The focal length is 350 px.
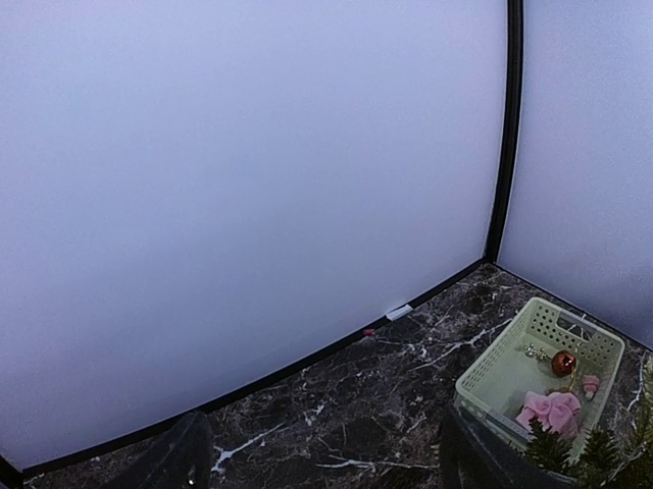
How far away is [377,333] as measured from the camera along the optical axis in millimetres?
650

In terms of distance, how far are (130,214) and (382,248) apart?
1.412ft

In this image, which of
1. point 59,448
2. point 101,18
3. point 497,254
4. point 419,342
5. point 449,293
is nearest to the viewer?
point 101,18

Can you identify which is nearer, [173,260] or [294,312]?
[173,260]

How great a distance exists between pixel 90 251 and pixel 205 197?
0.158m

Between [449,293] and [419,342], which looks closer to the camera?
[419,342]

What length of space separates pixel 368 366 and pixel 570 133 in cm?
66.0

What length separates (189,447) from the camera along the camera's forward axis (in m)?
0.072

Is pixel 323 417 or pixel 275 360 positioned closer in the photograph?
pixel 323 417

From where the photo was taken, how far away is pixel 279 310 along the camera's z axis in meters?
0.551

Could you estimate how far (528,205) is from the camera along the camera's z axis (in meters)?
0.769

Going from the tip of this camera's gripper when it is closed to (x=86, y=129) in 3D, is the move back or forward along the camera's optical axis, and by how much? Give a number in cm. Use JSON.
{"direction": "forward", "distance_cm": 21.2}

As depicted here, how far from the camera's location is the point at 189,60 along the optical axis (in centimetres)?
33.8

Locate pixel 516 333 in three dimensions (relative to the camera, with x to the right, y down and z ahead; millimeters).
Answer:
(366, 162, 561)

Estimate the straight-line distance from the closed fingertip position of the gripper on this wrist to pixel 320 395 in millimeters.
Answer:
473

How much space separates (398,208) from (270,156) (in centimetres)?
27.6

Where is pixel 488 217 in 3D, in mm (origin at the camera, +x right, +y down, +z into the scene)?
(441, -74, 833)

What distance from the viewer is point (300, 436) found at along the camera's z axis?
1.513ft

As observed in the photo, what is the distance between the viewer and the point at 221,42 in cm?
34.9

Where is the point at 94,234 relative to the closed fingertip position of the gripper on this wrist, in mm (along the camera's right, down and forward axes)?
(-262, -67, 258)

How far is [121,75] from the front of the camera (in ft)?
0.998

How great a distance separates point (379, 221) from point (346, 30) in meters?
0.322

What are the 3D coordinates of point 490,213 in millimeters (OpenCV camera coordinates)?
(447, -84, 832)

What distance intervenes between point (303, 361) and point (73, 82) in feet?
1.846

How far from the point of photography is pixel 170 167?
0.377 metres

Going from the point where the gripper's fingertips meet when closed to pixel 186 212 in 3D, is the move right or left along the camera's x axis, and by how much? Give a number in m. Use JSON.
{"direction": "left", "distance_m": 0.164}

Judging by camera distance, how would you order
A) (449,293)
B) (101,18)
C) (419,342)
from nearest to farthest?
(101,18) → (419,342) → (449,293)
